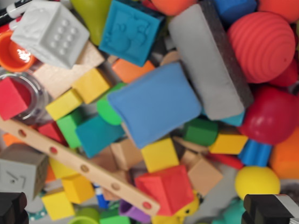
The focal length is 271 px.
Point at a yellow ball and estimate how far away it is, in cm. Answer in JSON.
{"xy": [257, 181], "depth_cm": 38.7}
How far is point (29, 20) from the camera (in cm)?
32.1
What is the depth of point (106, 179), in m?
0.376
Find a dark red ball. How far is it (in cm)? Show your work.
Pixel: (272, 115)
Edges: (261, 143), (284, 91)
Size in the image = sqrt((284 - 261)^2 + (143 - 91)^2) = 57 px
Real size ≈ 7.1 cm
Distance from the camera = focal length * real size / size in the image = 271 * 7.1 / 57 = 33.8 cm
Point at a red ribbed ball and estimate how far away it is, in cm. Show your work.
Pixel: (261, 45)
Edges: (251, 13), (278, 76)
Size in the image = sqrt((278 - 251)^2 + (76 - 13)^2) = 69 px
Real size ≈ 7.8 cm
Distance from the camera = focal length * real size / size in the image = 271 * 7.8 / 69 = 30.6 cm
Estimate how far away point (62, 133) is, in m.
0.391
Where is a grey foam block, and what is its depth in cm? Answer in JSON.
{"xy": [208, 58], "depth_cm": 30.5}
